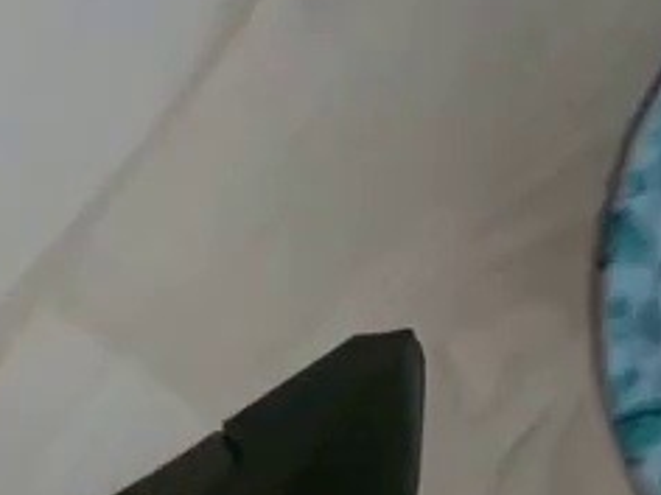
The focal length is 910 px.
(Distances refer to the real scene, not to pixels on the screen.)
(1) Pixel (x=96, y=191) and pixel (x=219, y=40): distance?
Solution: 3.9 cm
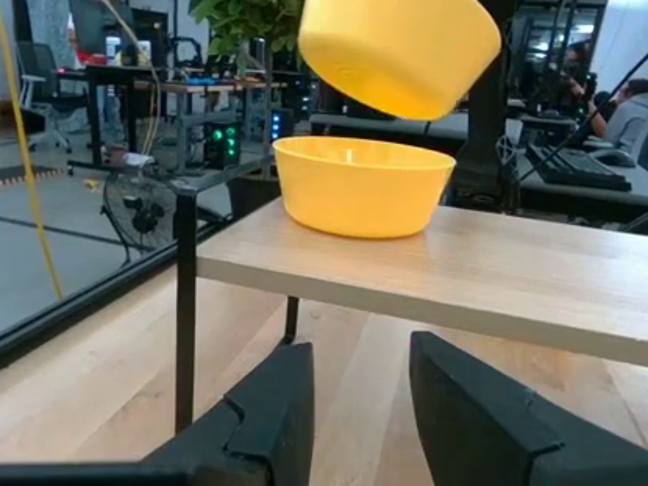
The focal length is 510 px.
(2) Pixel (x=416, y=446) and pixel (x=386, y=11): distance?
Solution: 27.2 cm
